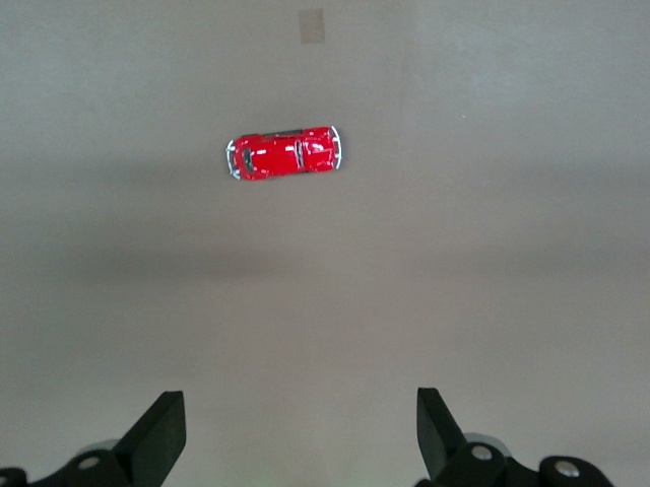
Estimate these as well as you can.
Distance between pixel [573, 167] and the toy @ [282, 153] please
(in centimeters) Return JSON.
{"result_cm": 32.3}
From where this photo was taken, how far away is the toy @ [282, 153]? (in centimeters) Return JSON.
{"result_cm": 39.5}
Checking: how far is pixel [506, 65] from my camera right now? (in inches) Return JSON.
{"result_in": 15.7}
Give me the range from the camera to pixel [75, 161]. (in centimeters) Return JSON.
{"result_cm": 41.2}
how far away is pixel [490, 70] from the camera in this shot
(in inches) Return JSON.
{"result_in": 15.7}
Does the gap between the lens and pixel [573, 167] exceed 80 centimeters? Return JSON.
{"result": false}
